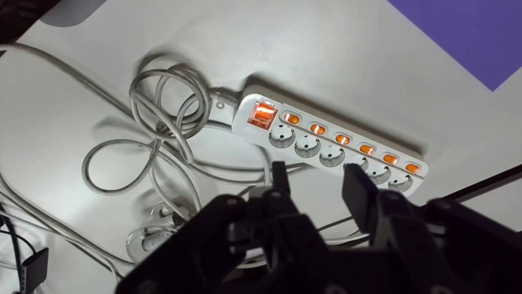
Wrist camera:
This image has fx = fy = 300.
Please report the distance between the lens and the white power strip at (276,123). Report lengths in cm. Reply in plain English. The white power strip at (276,123) appears at a camera distance of 42.6 cm.
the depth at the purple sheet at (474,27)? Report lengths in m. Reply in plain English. The purple sheet at (474,27) lies at roughly 0.391 m from the camera.
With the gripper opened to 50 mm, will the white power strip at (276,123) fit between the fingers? no
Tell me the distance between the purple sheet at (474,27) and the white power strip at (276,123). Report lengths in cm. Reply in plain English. A straight line from the purple sheet at (474,27) to the white power strip at (276,123) would be 28.6 cm long.
